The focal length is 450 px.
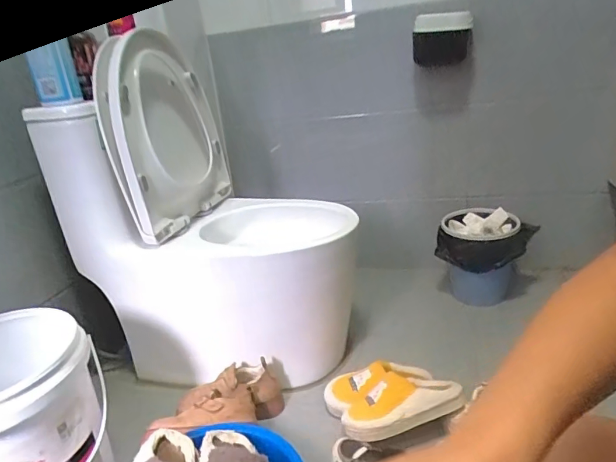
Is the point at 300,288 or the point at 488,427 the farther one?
the point at 300,288

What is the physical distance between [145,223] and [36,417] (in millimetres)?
428

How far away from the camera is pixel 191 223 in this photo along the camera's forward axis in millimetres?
1131

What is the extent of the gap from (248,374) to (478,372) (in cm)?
65.6

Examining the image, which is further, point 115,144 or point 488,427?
point 115,144

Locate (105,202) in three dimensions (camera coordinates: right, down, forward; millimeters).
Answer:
(-446, -62, 993)

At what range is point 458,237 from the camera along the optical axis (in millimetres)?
1270

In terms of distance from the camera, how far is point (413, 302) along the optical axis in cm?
133.0

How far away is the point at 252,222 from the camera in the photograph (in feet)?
4.089

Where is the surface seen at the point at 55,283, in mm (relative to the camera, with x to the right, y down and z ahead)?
(-725, 150, 1294)

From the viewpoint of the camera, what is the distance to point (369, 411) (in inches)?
35.14

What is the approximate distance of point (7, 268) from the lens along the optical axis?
125.8 centimetres

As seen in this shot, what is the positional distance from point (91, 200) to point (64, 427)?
18.36 inches

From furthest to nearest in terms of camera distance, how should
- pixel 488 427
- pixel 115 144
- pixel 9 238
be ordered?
1. pixel 9 238
2. pixel 115 144
3. pixel 488 427

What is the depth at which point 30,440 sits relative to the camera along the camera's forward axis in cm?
72.1

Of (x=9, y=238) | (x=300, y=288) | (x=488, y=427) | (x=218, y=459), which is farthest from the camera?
(x=9, y=238)

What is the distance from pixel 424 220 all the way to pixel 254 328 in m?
0.654

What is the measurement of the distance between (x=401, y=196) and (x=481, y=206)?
0.807 feet

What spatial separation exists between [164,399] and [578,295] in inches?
40.85

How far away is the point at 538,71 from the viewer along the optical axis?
1191 mm

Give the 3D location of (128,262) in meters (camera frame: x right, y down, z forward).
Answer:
(-0.411, 0.073, 1.032)

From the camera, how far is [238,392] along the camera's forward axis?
38.40 inches

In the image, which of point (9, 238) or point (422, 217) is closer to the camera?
point (9, 238)
